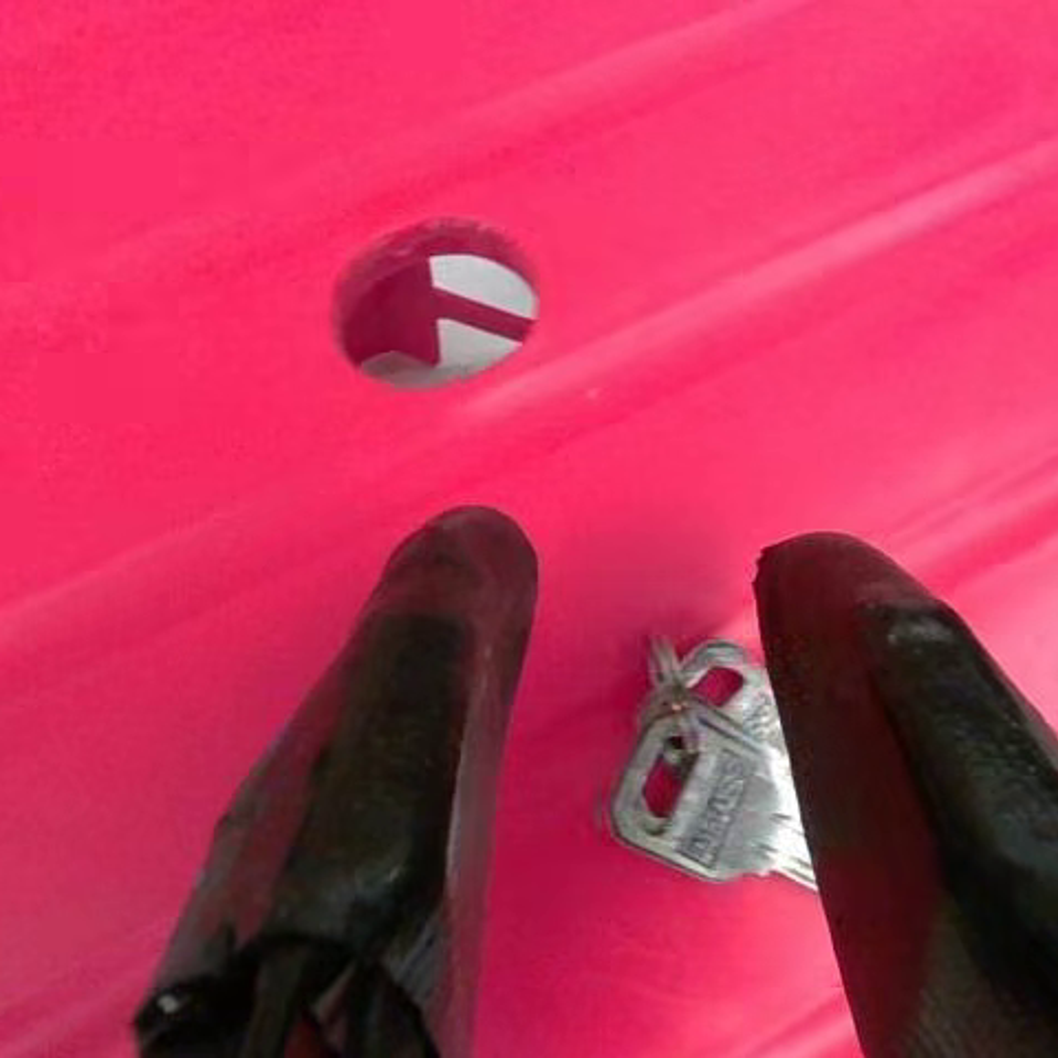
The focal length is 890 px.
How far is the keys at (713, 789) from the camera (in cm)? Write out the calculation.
True size ≈ 2.9 cm
Edge pixels: (713, 640), (713, 880)
Size in the image = 880 - 640 = 240 px
Distance = focal length × true size / size in the image = 890 × 2.9 / 240 = 10.8 cm
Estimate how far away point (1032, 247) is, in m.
0.138
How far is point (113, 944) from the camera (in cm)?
10.8
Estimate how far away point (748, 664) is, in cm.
11.4
